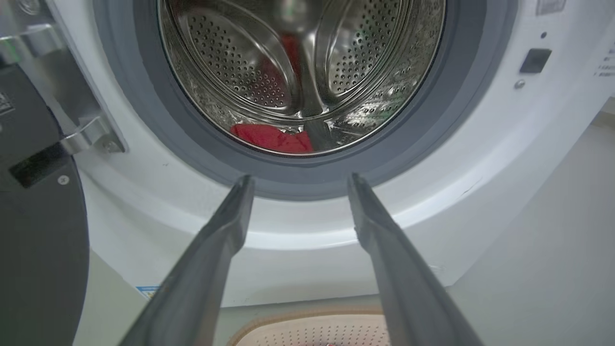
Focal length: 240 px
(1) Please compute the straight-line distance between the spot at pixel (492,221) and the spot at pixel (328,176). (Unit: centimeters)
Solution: 25.8 cm
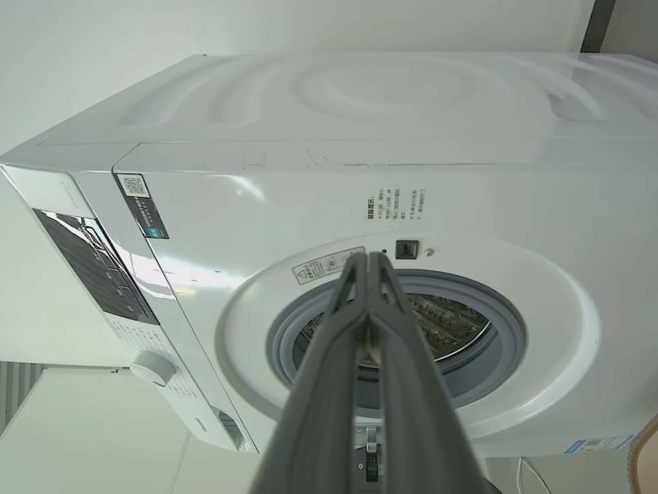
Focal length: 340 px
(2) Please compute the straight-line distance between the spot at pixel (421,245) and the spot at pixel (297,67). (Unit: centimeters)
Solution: 39.8 cm
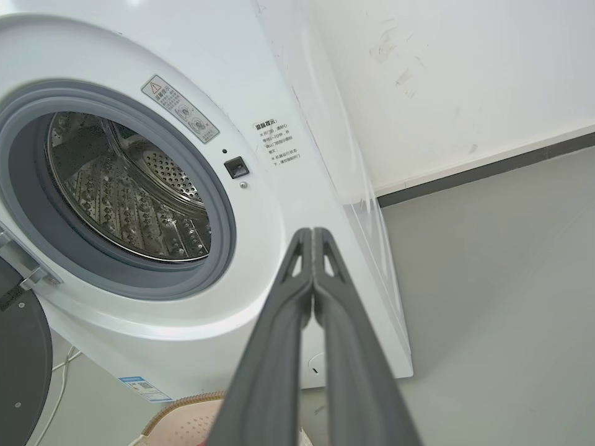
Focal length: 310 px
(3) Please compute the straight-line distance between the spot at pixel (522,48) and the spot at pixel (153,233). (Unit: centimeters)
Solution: 100.6 cm
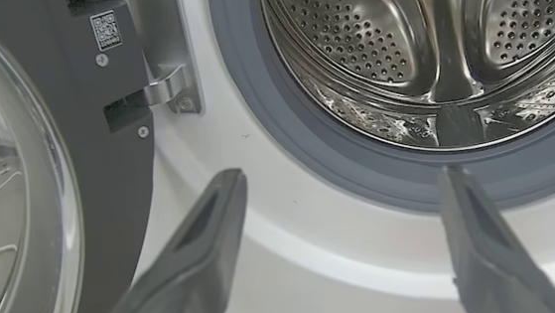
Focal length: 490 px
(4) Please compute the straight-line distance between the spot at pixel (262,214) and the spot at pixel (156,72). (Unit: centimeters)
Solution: 15.0 cm
